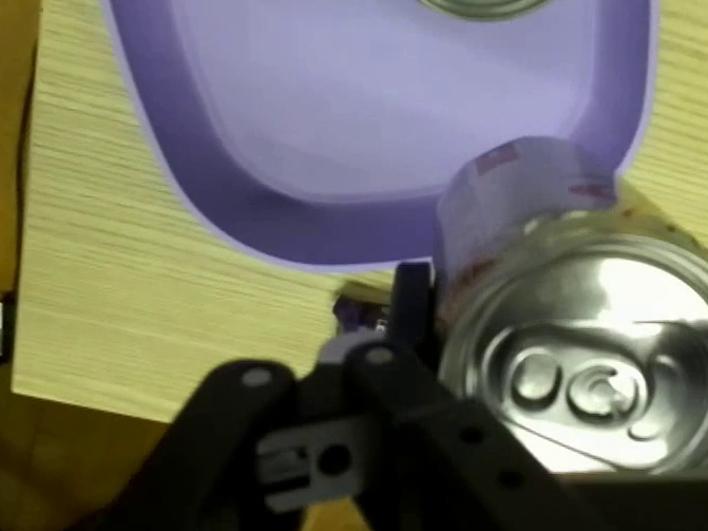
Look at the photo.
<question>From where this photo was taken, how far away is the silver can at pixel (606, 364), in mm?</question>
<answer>Roughly 129 millimeters from the viewpoint.</answer>
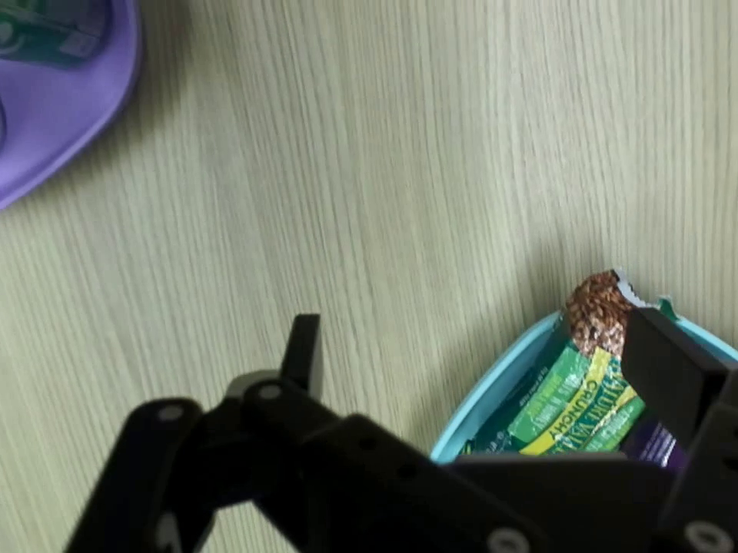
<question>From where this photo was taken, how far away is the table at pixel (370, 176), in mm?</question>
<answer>Roughly 292 millimeters from the viewpoint.</answer>
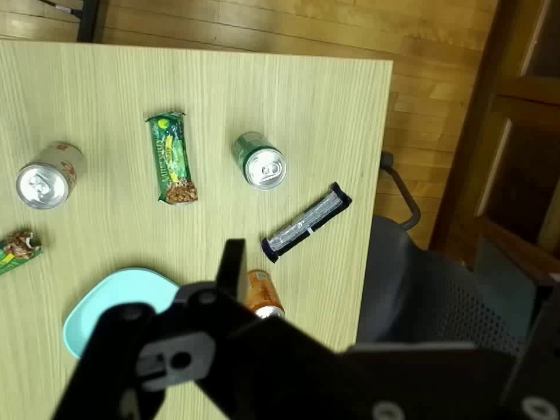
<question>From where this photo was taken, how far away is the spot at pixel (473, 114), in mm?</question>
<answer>Roughly 1322 millimeters from the viewpoint.</answer>
